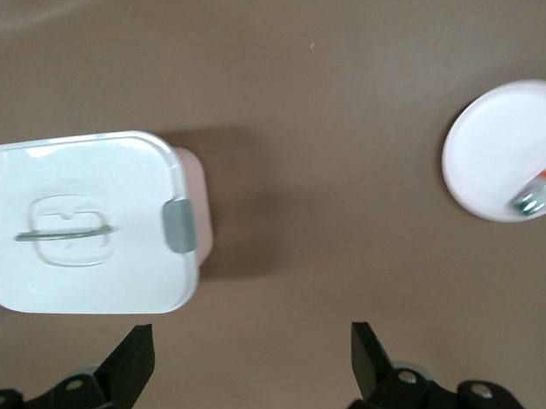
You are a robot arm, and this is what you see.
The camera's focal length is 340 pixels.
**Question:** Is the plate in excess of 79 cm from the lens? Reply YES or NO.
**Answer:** NO

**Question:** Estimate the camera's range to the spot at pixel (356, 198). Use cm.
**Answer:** roughly 51.7 cm

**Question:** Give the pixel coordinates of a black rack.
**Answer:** black rack not visible

